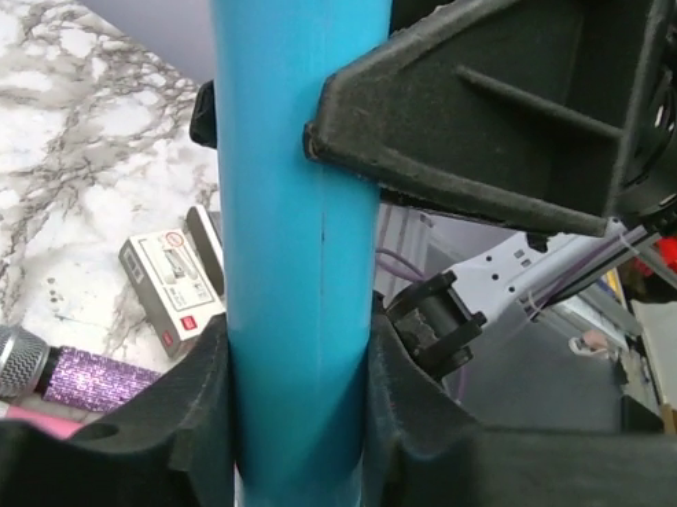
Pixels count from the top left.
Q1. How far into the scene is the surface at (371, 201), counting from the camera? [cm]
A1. 10.6 centimeters

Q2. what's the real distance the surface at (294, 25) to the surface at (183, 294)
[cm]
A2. 41.7 centimeters

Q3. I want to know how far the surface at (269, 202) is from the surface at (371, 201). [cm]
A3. 2.1 centimeters

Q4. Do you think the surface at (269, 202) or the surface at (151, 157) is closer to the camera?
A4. the surface at (269, 202)

